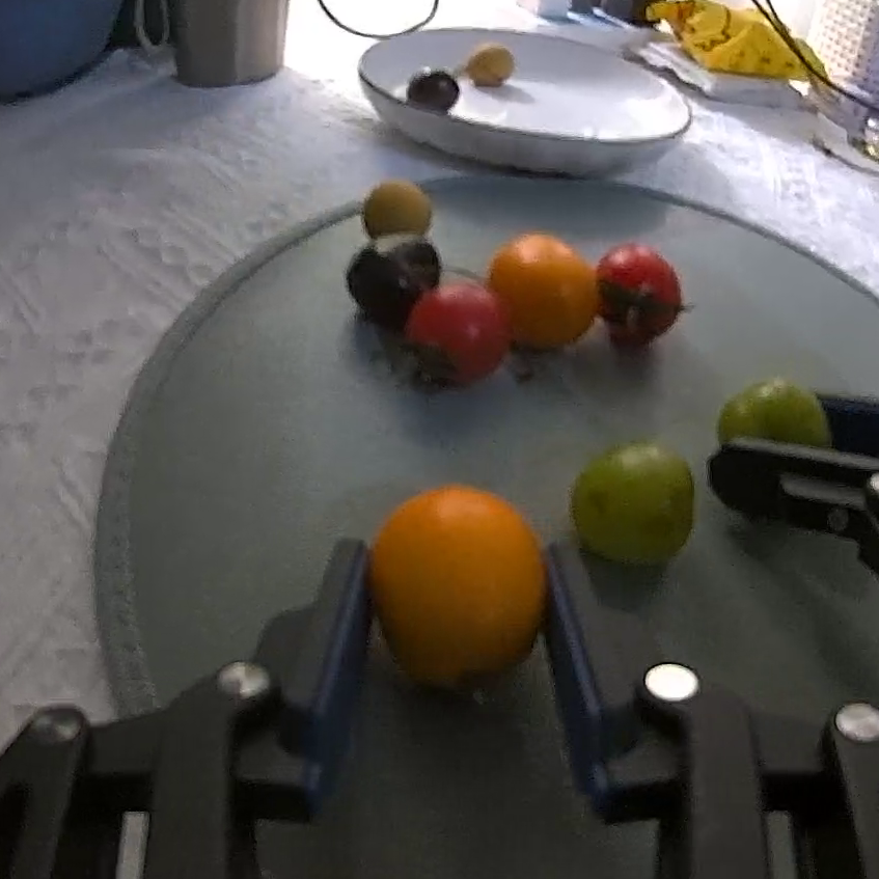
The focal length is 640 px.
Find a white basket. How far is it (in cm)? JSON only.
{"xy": [868, 46], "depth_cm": 39.2}
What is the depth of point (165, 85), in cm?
32.7
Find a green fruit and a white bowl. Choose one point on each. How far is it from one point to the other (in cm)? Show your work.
Green fruit: at (631, 500), depth ≈ 13.3 cm
White bowl: at (573, 111), depth ≈ 32.7 cm
Difference in the image plane ≈ 18.8 cm
Depth difference = 32.7 - 13.3 = 19.4 cm
Distance = sqrt(difference in the image plane^2 + depth difference^2) = sqrt(18.8^2 + 19.4^2) = 27.0 cm
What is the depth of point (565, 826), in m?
0.10
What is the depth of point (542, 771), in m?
0.11
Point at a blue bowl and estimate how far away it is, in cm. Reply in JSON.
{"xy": [8, 31], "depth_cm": 26.1}
